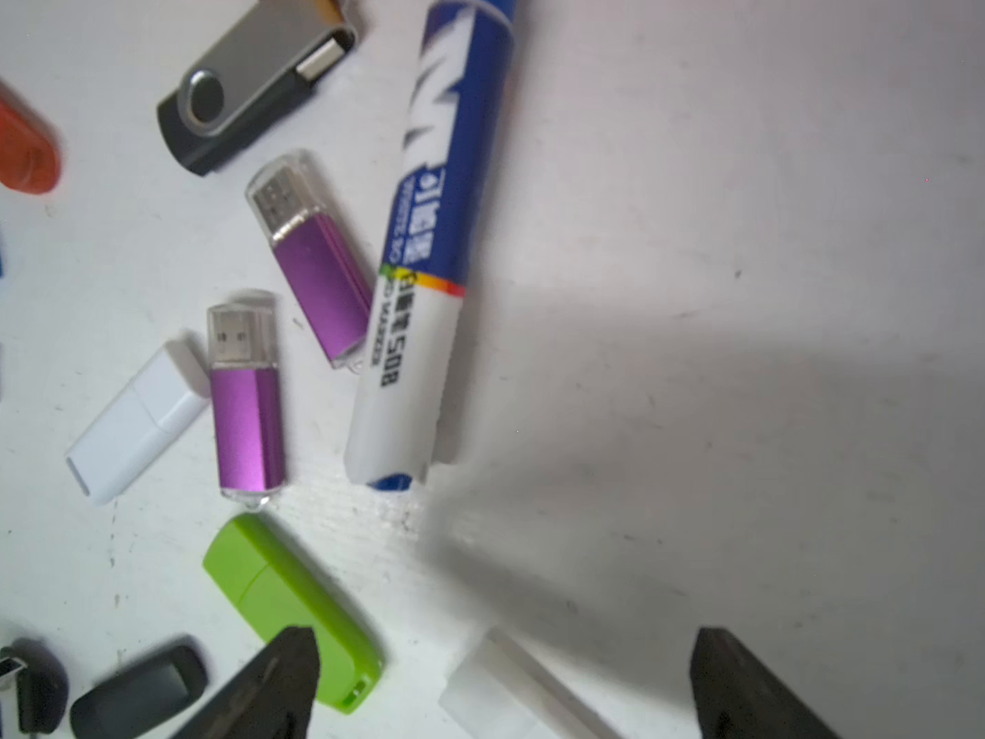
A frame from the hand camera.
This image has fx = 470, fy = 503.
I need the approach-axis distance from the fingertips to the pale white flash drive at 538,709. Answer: ~0.3 in
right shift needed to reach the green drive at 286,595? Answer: nope
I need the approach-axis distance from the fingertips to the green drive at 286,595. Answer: ~1.0 in
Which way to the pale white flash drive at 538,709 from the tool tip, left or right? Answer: right
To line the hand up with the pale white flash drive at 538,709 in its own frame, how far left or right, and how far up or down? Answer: right by 0.5 in and down by 1.2 in
